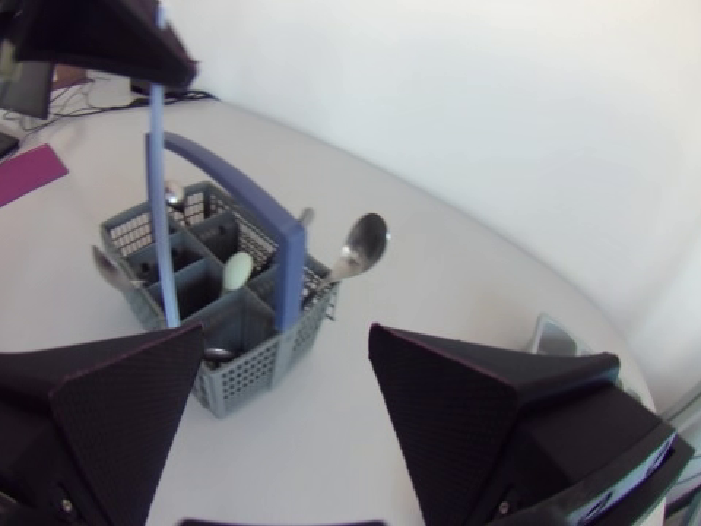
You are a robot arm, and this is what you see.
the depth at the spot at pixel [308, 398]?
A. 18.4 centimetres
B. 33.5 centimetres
B.
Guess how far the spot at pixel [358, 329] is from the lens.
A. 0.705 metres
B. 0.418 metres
B.
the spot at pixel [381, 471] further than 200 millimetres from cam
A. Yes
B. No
A.
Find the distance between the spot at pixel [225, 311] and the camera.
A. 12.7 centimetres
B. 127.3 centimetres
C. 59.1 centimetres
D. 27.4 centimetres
D.
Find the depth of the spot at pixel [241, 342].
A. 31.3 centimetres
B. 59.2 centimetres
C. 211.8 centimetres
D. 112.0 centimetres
A.
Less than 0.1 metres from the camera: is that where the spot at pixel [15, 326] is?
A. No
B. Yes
A.
